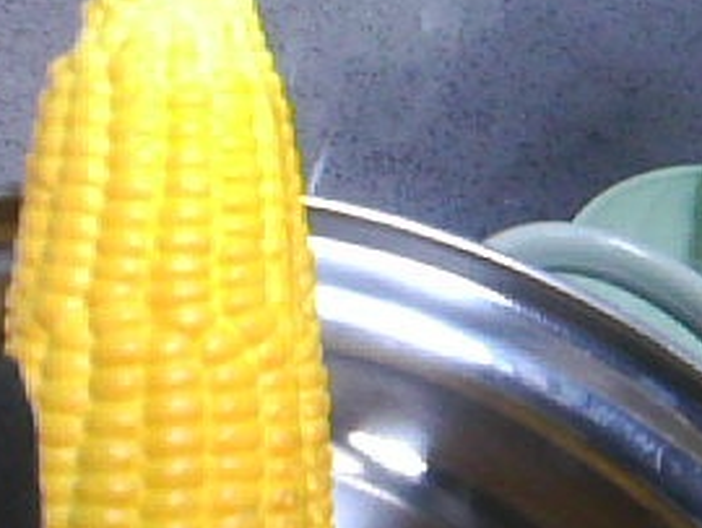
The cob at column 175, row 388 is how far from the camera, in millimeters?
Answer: 159mm or so.
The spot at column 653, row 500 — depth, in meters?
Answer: Approximately 0.212m.
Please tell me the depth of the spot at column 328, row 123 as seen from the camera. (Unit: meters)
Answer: 0.458m from the camera.
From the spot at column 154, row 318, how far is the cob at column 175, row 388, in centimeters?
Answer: The distance is about 0.9cm.
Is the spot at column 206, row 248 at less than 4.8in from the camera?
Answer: no
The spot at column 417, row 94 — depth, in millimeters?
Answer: Somewhere near 485mm.
